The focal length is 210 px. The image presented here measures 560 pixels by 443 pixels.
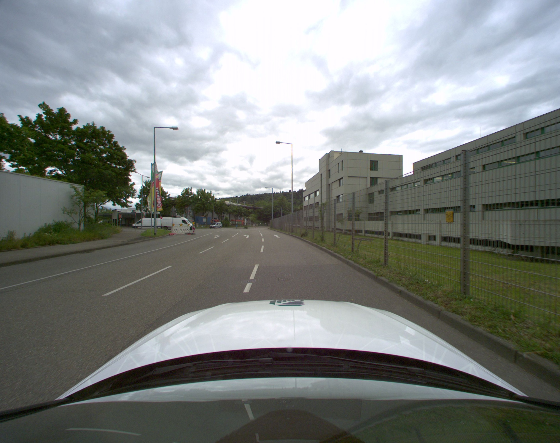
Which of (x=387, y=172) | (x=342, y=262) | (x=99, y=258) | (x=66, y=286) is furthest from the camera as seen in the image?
(x=387, y=172)

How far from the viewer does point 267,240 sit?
1779 centimetres

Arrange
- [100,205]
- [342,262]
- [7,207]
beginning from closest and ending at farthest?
1. [342,262]
2. [7,207]
3. [100,205]

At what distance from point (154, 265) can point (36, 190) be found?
14.5 meters

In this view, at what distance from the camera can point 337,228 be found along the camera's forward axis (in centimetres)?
1062

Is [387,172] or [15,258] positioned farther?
[387,172]

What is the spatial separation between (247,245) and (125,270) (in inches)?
296

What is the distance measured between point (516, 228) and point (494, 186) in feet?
33.8

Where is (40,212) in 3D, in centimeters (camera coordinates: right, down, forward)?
(-1719, -51, 1478)

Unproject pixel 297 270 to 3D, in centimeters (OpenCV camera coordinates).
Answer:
(42, 158, 672)

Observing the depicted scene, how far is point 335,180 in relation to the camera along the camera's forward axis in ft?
158

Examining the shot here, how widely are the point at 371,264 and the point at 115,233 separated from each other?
91.9ft

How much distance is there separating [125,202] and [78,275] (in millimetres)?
31205

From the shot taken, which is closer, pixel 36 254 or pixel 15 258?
pixel 15 258

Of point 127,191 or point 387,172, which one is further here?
point 387,172

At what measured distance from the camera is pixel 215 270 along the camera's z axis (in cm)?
673

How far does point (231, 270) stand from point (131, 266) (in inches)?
157

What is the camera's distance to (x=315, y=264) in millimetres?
7603

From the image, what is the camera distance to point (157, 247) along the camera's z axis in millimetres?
13810

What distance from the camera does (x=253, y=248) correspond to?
12246 mm

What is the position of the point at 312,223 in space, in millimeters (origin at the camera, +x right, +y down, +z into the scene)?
(2246, 296, 16493)

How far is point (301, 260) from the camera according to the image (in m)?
8.23

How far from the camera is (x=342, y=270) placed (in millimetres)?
6644
